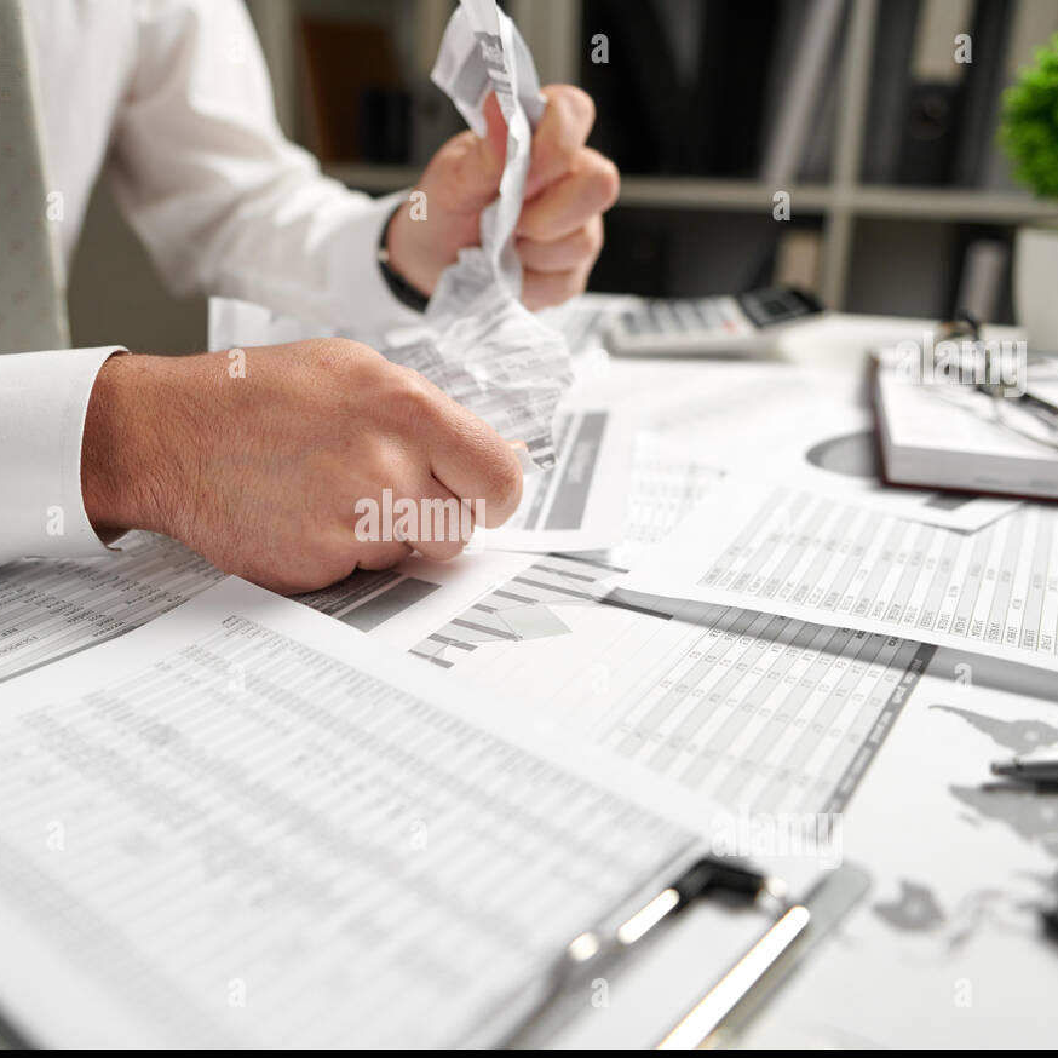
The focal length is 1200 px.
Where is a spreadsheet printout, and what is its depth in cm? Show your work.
Position in the image: (688, 685)
Opposite edges: (414, 576), (886, 732)
Size in the image = √((886 − 414)² + (732 − 576)²) = 497 px
Physical size ≈ 14.6 cm
Depth = focal length × physical size / size in the image = 1200 × 14.6 / 497 = 35.3 cm
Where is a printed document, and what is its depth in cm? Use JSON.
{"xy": [245, 838], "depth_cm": 27.5}
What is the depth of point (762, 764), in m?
0.310
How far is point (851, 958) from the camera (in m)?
0.255
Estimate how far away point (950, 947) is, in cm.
25.7
